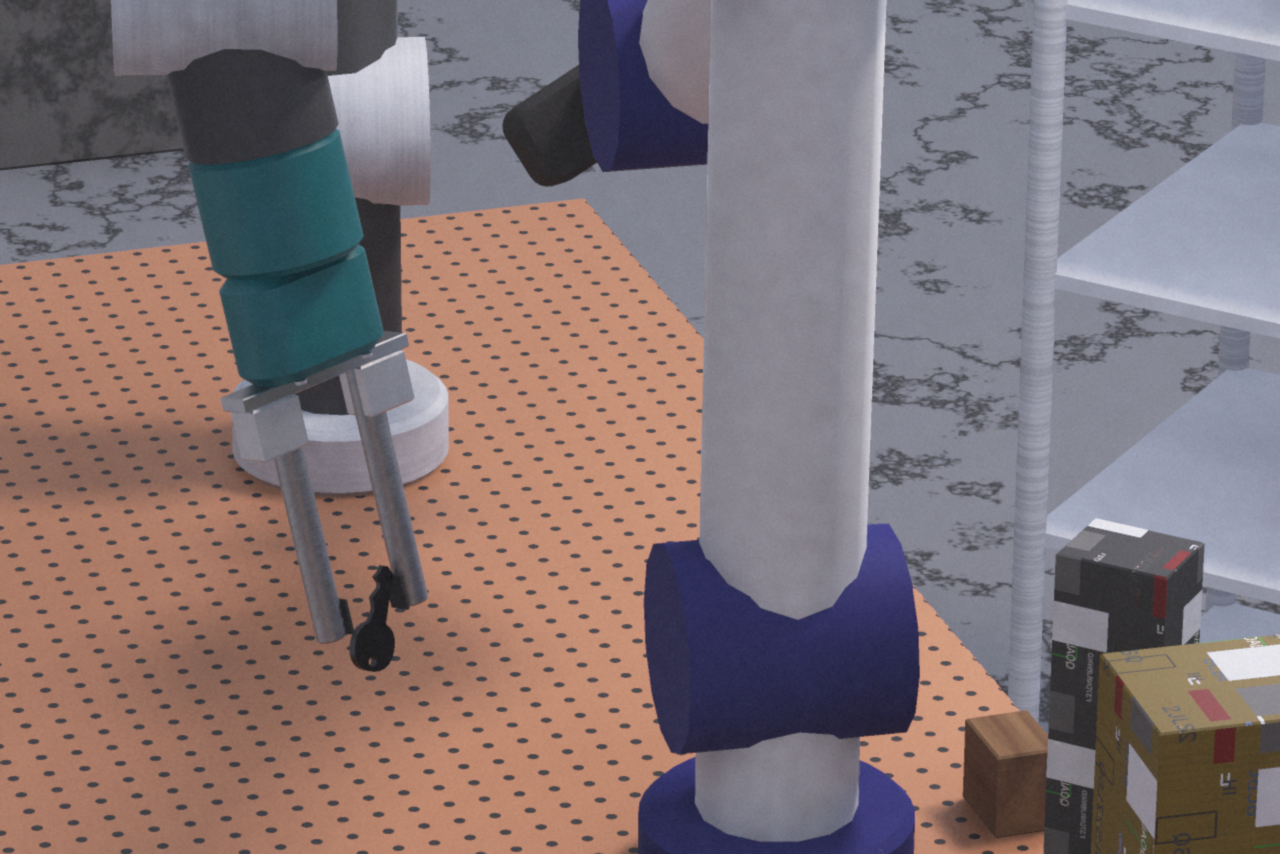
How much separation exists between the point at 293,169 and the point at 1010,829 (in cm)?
44.1

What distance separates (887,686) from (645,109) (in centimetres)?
29.5

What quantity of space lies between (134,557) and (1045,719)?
1.484 m

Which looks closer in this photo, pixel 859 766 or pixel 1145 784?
pixel 1145 784

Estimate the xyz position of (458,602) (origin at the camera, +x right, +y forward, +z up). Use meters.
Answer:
(-0.084, 2.556, -0.081)

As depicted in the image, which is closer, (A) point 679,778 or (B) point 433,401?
(A) point 679,778

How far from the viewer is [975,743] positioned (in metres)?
2.358

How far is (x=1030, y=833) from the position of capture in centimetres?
235.4

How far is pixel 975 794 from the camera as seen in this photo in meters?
2.366

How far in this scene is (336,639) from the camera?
2.225 m

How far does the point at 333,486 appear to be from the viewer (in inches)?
104.51

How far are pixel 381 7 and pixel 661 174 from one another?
234.5 centimetres

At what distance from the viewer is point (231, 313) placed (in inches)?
86.15

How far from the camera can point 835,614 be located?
2.233 m

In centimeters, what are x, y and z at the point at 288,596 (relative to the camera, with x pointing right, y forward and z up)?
(-16.3, 256.1, -7.9)

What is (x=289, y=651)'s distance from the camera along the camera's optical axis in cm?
250.8

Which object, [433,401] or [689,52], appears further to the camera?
[433,401]
